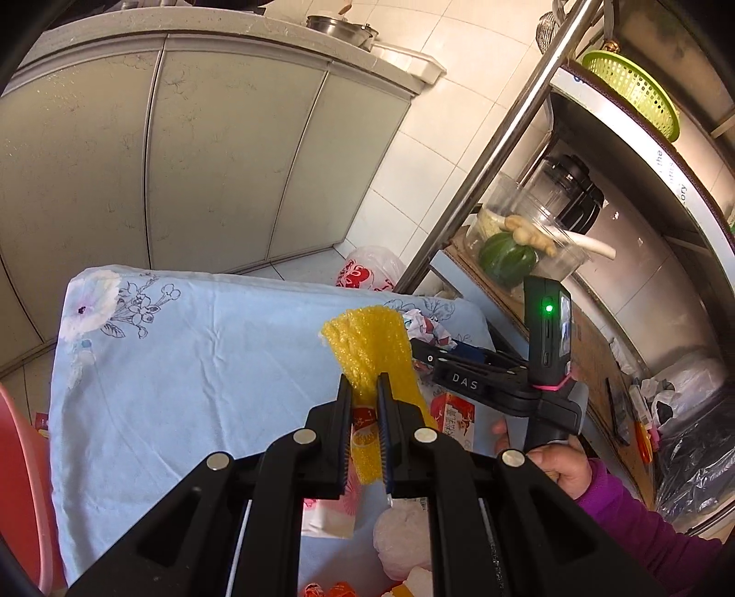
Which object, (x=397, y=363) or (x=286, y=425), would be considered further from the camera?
(x=286, y=425)

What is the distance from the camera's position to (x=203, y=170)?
501mm

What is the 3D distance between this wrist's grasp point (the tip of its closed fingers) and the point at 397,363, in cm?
2.1

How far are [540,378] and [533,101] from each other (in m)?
0.398

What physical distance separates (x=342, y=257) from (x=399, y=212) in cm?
35.6

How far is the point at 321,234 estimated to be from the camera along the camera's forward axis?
1.034 m

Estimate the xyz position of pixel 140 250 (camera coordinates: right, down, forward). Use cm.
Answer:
(-54.0, -14.7, 50.9)

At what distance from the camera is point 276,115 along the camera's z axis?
519 millimetres

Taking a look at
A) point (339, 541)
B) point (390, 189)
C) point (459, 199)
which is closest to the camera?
point (339, 541)

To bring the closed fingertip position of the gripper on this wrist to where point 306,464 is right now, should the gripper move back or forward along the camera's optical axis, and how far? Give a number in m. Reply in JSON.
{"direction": "back", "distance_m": 0.061}

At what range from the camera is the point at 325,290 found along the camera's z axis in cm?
31.2

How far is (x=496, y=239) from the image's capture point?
423 mm

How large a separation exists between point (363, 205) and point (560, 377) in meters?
1.007

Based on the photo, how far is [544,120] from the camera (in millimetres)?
519

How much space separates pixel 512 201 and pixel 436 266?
0.179m

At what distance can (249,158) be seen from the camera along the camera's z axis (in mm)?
567

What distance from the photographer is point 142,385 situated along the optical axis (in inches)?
6.66

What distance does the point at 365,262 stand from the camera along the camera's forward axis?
3.044 ft

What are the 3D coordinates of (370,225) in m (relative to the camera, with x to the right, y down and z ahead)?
(0.021, -0.335, 1.062)

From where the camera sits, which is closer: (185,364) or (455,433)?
(185,364)

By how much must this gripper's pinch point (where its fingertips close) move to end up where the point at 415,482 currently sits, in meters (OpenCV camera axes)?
(0.013, 0.011, -0.066)

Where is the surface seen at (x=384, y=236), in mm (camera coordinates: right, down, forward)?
(71, -284, 1045)

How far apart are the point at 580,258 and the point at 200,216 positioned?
818 mm

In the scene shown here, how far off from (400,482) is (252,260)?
909 mm

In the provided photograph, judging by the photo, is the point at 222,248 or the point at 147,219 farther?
the point at 222,248

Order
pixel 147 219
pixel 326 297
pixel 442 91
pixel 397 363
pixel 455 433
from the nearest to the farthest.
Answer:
1. pixel 397 363
2. pixel 455 433
3. pixel 326 297
4. pixel 147 219
5. pixel 442 91

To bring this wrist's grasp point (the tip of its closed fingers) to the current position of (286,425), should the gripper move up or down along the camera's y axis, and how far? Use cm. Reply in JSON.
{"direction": "down", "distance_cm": 5.7}
